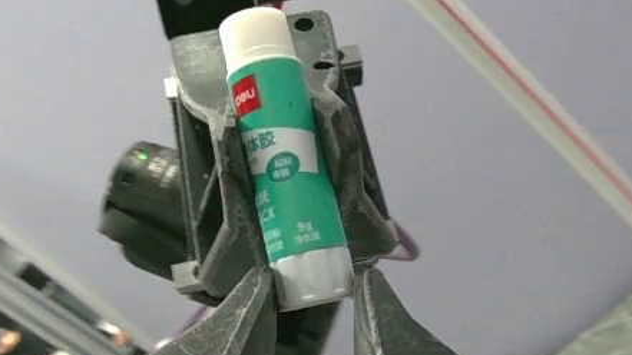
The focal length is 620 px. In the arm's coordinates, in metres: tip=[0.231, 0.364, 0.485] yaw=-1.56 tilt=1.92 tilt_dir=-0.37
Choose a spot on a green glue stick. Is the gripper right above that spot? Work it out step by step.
Green glue stick: at (295, 198)
Going straight down, the gripper lands at: (319, 279)
Gap right in the picture ≈ 0.012 m, ignoring height (the point only appears left of the landing spot because of the viewpoint)
Gap up in the picture ≈ -0.001 m
Picture right, in the arm's axes = (cos(yaw), sin(yaw)) = (cos(-1.56), sin(-1.56)) = (0.011, -1.000)
Picture up, in the arm's axes = (-sin(yaw), cos(yaw)) = (1.000, 0.011)
Move = gap right × picture right + gap up × picture up = 0.012 × (0.011, -1.000) + (-0.001) × (1.000, 0.011) = (-0.001, -0.012) m
Target = tip + move = (0.231, 0.364) + (-0.001, -0.012) = (0.230, 0.352) m
Distance to move = √((-0.001)² + (-0.012)²) = 0.012 m
Lined up (within 0.02 m)? 0.012 < 0.02, so yes
